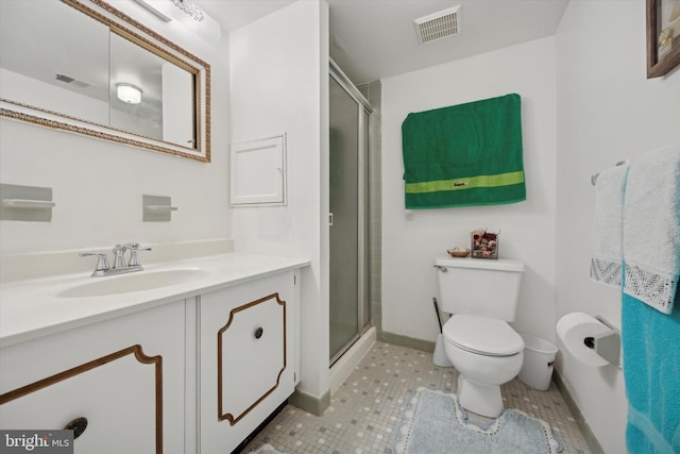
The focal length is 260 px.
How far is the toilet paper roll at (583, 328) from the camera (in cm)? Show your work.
Endpoints: (556, 330), (611, 330)
Real size: about 20.7 cm
Apparent size = 611 - 556 = 55 px
Depth = focal length * real size / apparent size = 260 * 20.7 / 55 = 97.9 cm
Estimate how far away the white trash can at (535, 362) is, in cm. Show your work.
Endpoints: (540, 338), (529, 387)
Real size: about 29.1 cm
Apparent size = sqrt((540 - 529)^2 + (387 - 338)^2) = 50 px
Depth = focal length * real size / apparent size = 260 * 29.1 / 50 = 151.3 cm
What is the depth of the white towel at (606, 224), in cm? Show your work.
Endpoints: (612, 166), (605, 284)
Real size: about 34.8 cm
Apparent size = sqrt((612 - 605)^2 + (284 - 166)^2) = 118 px
Depth = focal length * real size / apparent size = 260 * 34.8 / 118 = 76.7 cm
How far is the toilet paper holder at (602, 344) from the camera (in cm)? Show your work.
Endpoints: (583, 339), (620, 366)
Real size: about 16.0 cm
Apparent size = sqrt((620 - 583)^2 + (366 - 339)^2) = 46 px
Depth = focal length * real size / apparent size = 260 * 16.0 / 46 = 90.4 cm
